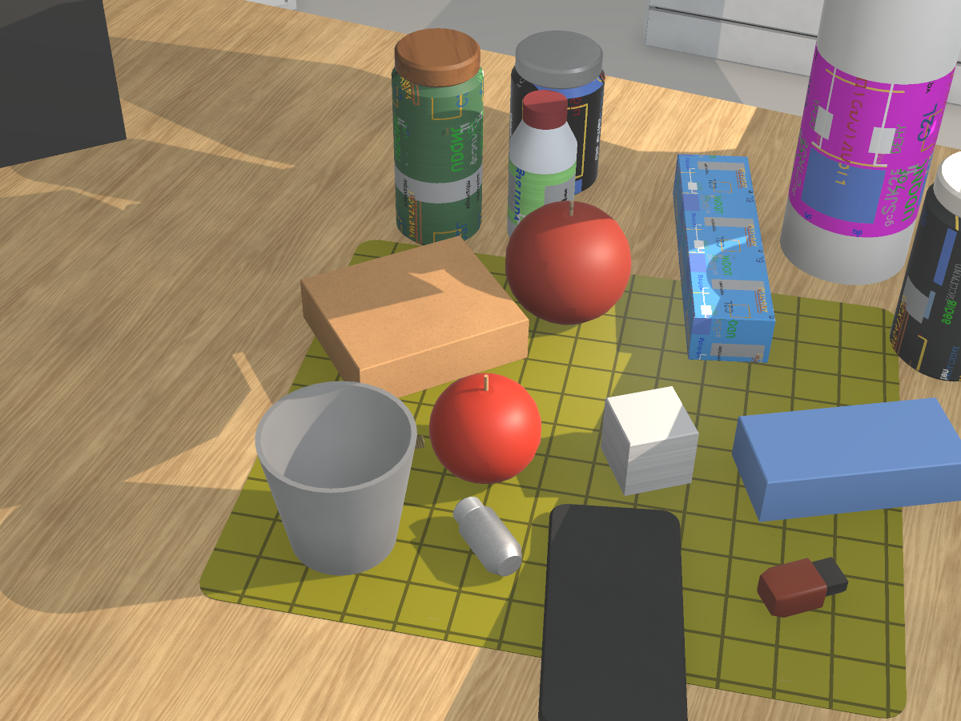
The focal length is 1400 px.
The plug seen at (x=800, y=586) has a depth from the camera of 73.5 cm.
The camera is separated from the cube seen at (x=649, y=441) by 78.3 cm.
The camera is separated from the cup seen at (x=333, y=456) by 78.5 cm.
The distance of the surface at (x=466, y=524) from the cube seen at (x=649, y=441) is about 11.2 cm.
